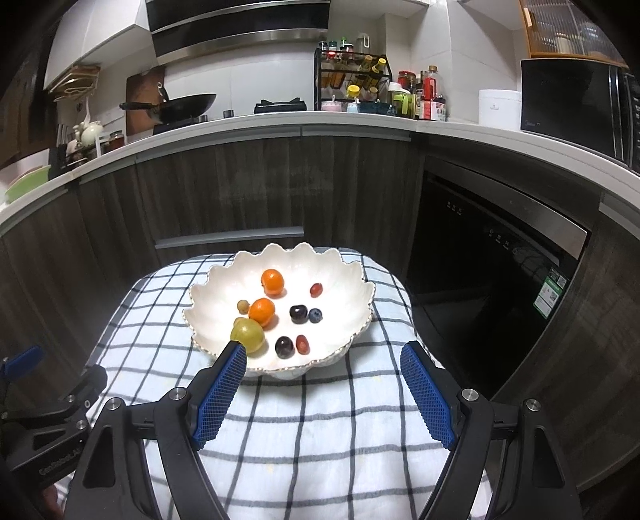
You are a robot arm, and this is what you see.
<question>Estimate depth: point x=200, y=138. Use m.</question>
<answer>0.615</answer>
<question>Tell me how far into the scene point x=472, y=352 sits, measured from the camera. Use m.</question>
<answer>0.559</answer>
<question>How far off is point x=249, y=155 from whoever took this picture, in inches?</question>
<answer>26.7</answer>
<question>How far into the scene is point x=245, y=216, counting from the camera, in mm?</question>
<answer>791</answer>
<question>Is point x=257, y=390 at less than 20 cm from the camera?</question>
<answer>No</answer>
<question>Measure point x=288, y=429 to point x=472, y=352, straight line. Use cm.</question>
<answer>54.8</answer>
